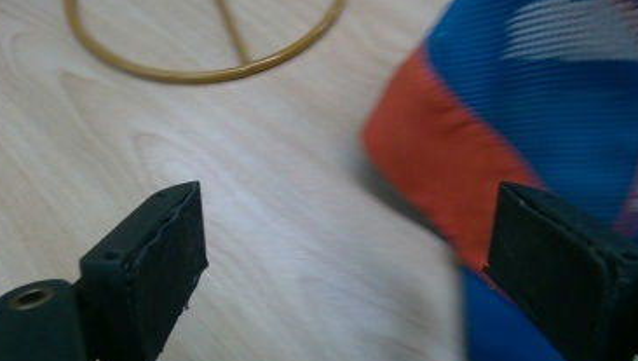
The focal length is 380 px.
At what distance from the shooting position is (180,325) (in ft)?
0.428

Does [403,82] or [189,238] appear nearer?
[189,238]

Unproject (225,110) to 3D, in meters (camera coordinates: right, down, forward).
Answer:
(-0.043, -0.032, 0.175)

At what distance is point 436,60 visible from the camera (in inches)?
4.99

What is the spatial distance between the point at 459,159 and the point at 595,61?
4.6 cm

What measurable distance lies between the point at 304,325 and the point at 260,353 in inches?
0.67

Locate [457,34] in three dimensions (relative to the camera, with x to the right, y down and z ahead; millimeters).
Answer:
(45, -48, 124)

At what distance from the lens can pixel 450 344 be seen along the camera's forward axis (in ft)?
0.427

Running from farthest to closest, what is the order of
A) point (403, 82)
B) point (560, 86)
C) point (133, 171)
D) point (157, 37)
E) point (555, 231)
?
point (157, 37) → point (133, 171) → point (403, 82) → point (560, 86) → point (555, 231)

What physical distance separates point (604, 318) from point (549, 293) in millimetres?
12

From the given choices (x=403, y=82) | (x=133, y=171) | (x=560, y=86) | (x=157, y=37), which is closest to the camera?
(x=560, y=86)

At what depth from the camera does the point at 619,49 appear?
0.332 feet

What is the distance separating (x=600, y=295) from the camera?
2.48 inches

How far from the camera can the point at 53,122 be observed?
0.169 m

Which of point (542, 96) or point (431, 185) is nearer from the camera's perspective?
point (542, 96)

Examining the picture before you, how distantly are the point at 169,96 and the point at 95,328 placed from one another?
135 mm

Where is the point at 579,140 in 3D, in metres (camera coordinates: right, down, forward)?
(0.077, -0.012, 0.112)

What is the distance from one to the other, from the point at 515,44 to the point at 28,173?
0.191 metres

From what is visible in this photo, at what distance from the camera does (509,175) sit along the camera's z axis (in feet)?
0.410

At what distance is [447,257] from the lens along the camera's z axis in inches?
5.70

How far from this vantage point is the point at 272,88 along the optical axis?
0.183 m

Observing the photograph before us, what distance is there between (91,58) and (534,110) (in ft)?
0.654

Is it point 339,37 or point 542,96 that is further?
point 339,37
